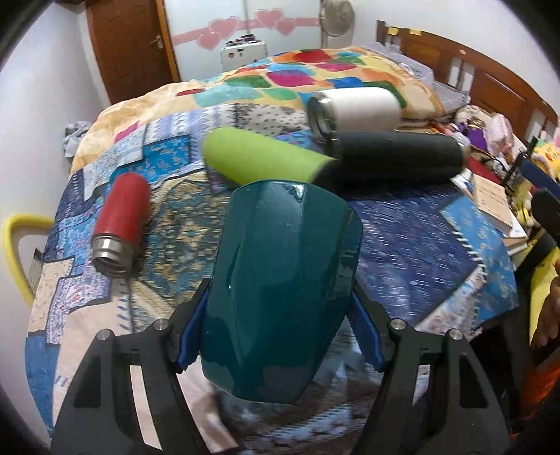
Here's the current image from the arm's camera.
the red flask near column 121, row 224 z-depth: 0.172m.
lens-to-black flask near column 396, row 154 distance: 0.195m.
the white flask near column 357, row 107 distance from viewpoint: 0.242m.
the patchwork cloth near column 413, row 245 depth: 0.181m.
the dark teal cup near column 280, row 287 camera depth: 0.074m.
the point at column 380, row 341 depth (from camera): 0.064m.
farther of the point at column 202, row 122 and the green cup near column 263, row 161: The point at column 202, row 122.
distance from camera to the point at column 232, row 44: 1.232m.
